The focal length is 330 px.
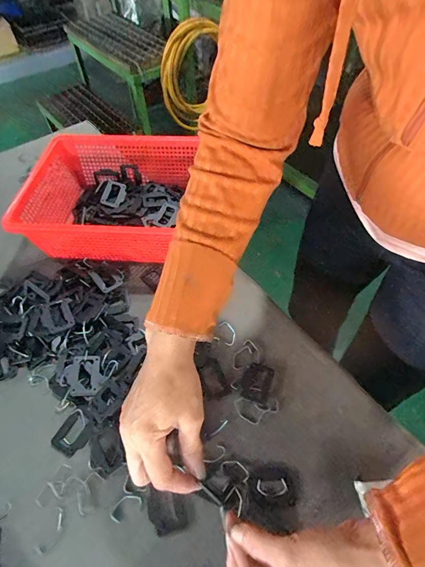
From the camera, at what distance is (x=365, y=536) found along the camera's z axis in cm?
23.2

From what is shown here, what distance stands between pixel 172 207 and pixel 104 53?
127.3 centimetres

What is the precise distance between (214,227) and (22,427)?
349 mm

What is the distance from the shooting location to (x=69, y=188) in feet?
2.05

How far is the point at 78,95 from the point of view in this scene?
1.78m

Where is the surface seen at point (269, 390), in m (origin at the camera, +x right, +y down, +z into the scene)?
(0.073, 0.136, 0.426)

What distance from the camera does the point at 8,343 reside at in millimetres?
456

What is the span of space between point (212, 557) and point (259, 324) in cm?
27.0

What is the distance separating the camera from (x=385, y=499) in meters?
0.24

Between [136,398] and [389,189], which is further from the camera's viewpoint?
[389,189]

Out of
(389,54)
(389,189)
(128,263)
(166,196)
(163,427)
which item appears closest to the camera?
(389,54)

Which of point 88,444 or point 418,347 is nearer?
point 88,444

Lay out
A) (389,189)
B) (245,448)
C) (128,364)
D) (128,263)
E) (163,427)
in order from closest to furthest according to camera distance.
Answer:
(163,427), (389,189), (245,448), (128,364), (128,263)

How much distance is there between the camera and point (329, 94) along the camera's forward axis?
0.649 feet

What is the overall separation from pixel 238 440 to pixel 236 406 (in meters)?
0.04

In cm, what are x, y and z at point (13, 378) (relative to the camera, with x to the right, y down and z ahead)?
(-26.5, 12.6, 44.6)

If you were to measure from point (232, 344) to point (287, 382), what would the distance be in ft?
0.29

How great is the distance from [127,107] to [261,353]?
2138 mm

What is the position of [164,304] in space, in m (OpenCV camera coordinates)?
(-0.042, 0.018, 0.292)

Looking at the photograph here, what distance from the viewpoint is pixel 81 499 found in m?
0.37

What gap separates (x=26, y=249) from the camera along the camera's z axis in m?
0.59

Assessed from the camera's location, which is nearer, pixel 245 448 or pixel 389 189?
pixel 389 189

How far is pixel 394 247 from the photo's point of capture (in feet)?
1.29
